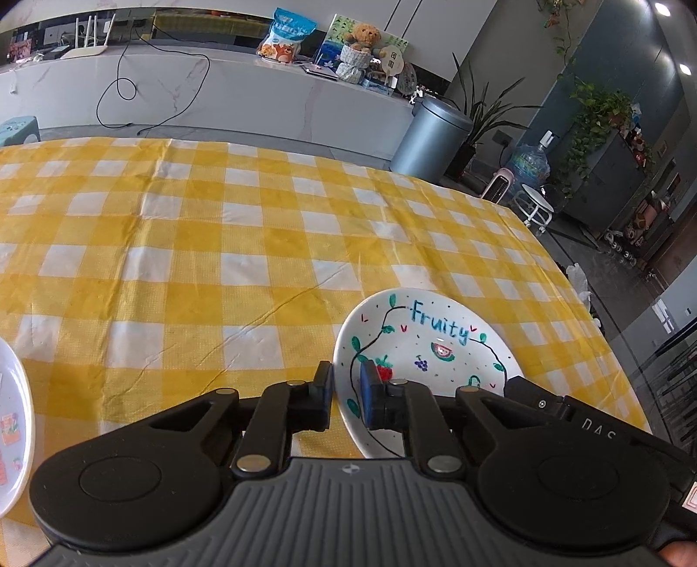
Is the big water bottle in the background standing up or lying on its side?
Standing upright

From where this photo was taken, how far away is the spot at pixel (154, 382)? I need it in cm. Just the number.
12.9

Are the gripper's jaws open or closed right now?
The gripper's jaws are open.

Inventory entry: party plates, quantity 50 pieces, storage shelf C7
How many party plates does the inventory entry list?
The entry lists 50 pieces.

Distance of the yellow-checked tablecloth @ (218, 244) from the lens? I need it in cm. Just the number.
19.9

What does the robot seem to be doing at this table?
It seems to be picking up or placing a decorated plate.

